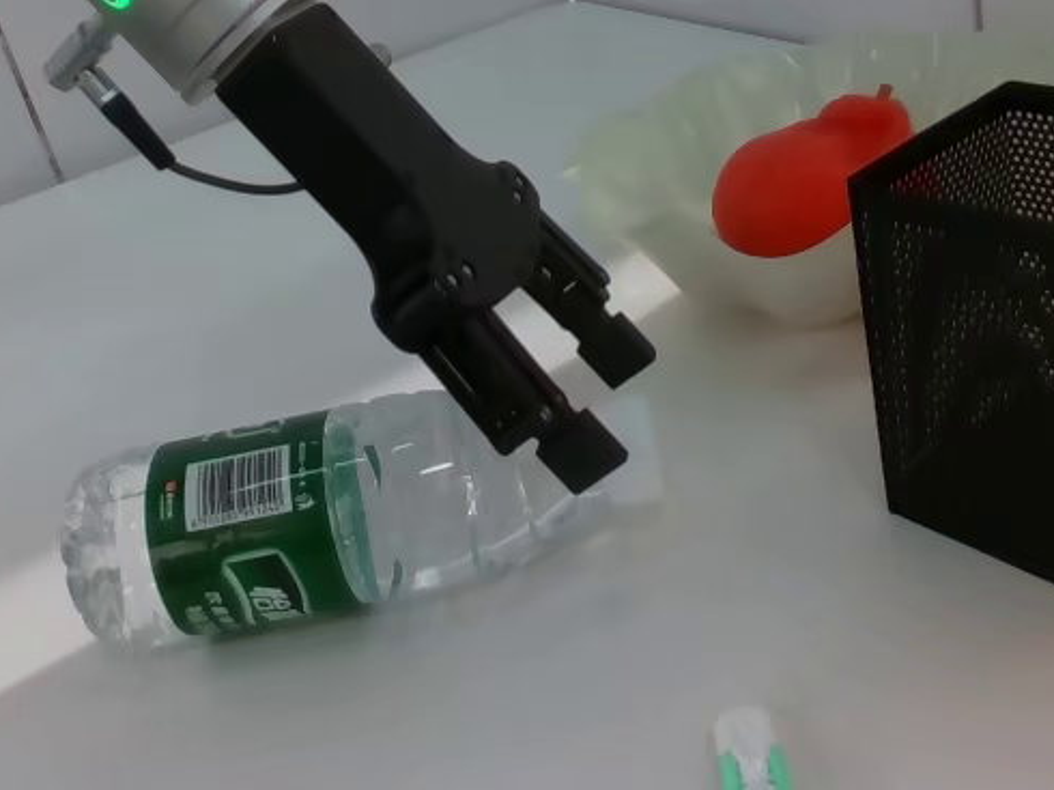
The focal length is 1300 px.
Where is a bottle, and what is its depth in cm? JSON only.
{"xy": [349, 509], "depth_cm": 37.1}
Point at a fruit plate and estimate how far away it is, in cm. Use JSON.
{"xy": [650, 164], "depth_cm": 58.4}
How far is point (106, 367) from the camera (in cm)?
59.3
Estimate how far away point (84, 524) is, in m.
0.383
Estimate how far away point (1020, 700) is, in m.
0.314
